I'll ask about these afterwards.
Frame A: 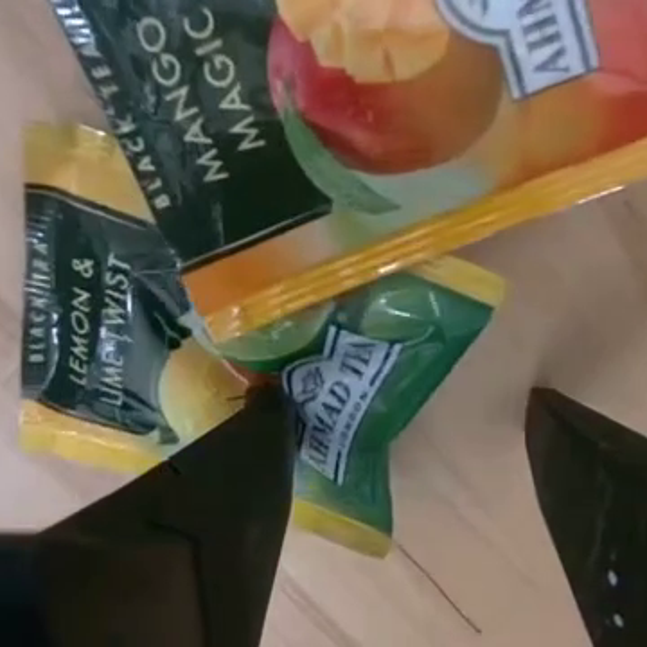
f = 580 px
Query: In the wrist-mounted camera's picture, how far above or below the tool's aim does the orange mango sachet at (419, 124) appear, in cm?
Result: 5.3 up
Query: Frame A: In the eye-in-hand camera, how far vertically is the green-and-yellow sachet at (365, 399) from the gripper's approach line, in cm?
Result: 1.1 up
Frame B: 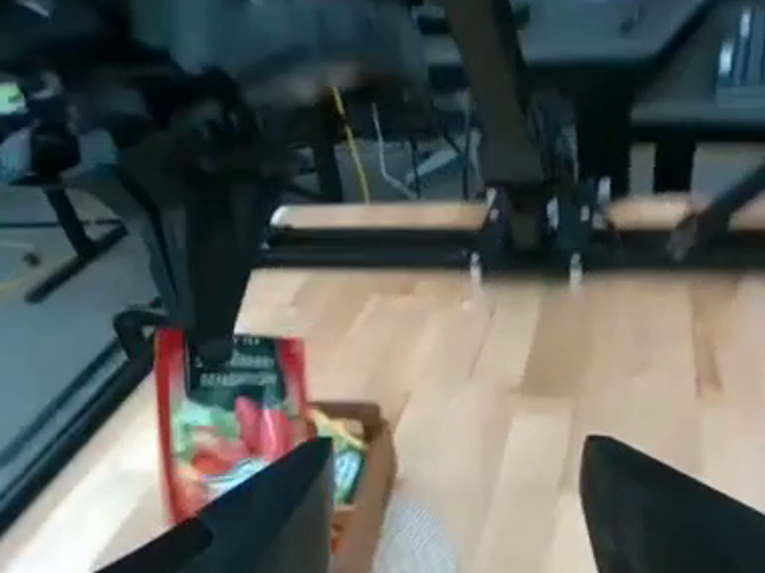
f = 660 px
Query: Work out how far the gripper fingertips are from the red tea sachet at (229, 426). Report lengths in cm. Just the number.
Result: 13.5
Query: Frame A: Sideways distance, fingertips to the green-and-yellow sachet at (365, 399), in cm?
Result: 1.0 left
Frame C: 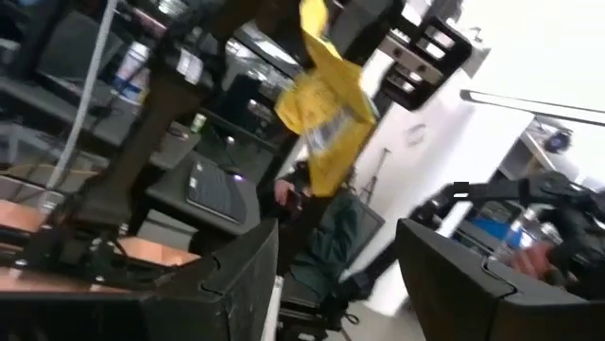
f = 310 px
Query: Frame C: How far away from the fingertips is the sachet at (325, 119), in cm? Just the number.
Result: 3.8
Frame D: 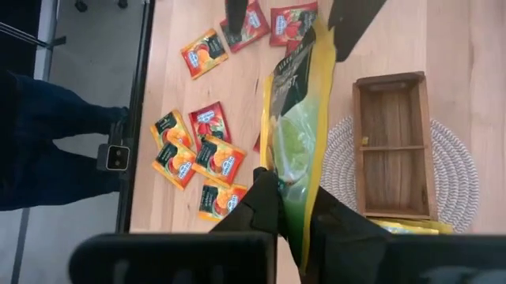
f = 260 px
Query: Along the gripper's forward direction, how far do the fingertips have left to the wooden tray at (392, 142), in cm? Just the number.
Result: 21.4
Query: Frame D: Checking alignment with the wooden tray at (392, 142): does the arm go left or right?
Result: right
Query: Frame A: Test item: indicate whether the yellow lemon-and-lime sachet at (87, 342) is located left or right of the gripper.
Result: left
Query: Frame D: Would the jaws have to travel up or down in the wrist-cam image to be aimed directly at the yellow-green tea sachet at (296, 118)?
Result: up
